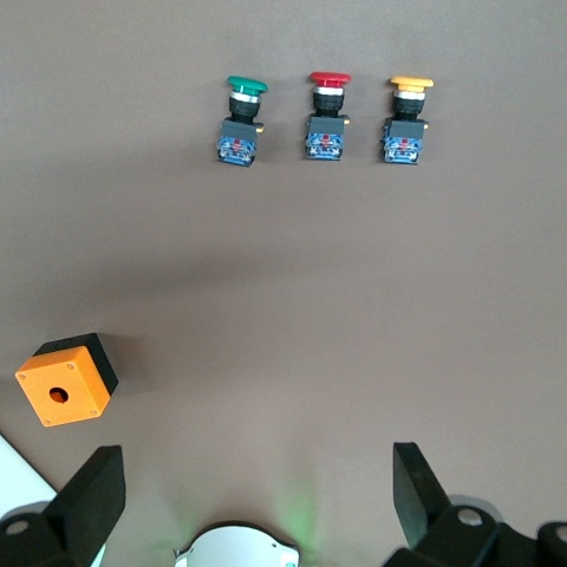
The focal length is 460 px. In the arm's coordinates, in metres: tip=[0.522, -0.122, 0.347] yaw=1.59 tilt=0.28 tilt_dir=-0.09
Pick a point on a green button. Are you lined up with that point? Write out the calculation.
Green button: pixel (243, 117)
Going straight down, the gripper lands at: (284, 214)
Offset right in the picture ≈ -0.035 m
Offset up in the picture ≈ 0.100 m
Picture right, in the arm's axes = (cos(yaw), sin(yaw)) = (cos(1.59), sin(1.59)) = (-0.019, 1.000)
Picture up, in the arm's axes = (-sin(yaw), cos(yaw)) = (-1.000, -0.019)
Move = offset right × picture right + offset up × picture up = -0.035 × (-0.019, 1.000) + 0.100 × (-1.000, -0.019) = (-0.099, -0.037) m
Target = tip + move = (0.522, -0.122) + (-0.099, -0.037) = (0.423, -0.159) m
Length of the move = √((-0.099)² + (-0.037)²) = 0.106 m
Lined up (within 0.02 m)? 0.106 ≥ 0.02, so no
